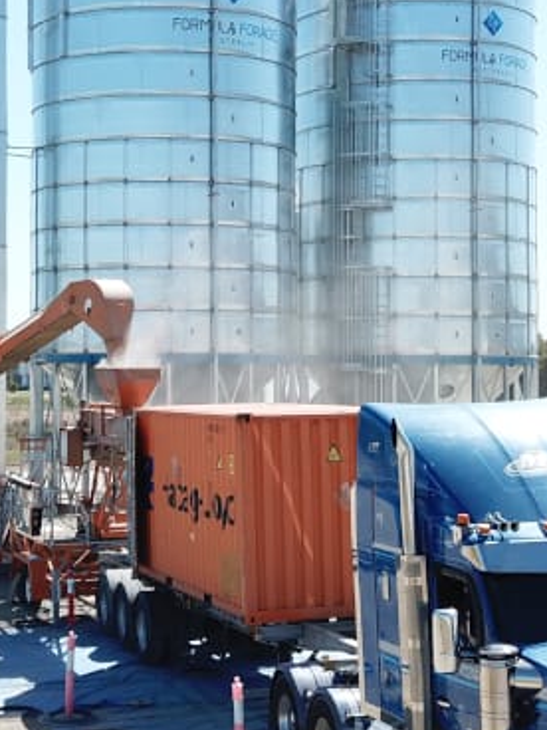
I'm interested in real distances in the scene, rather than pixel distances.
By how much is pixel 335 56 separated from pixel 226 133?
234 inches

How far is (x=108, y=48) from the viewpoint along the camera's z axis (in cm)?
2972

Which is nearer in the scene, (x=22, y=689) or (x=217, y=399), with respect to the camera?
(x=22, y=689)

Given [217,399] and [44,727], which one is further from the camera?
[217,399]

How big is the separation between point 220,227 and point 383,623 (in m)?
18.2

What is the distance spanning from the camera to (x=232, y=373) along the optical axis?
30.4 metres

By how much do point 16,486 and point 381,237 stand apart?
1180 centimetres

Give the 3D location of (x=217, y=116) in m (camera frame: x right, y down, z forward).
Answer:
(-1.17, -5.15, 30.04)

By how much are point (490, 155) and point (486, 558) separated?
2404 cm

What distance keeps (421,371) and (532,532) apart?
22256 millimetres

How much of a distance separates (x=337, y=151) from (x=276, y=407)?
16.7 metres

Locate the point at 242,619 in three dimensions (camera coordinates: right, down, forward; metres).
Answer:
(-0.35, 2.88, 16.69)

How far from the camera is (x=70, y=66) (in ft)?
98.5

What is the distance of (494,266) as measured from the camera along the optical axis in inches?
1345

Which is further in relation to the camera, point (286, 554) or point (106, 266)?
point (106, 266)

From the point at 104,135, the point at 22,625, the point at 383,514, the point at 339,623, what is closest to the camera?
the point at 383,514

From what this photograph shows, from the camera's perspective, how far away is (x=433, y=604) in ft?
38.6

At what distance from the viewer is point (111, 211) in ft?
97.1

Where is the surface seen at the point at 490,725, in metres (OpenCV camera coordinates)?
(1.55, 2.57, 10.55)

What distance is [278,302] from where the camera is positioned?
31409mm

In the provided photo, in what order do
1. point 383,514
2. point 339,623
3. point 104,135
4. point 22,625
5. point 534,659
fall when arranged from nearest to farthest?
point 534,659
point 383,514
point 339,623
point 22,625
point 104,135

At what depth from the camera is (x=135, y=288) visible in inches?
1162

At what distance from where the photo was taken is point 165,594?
66.7 ft
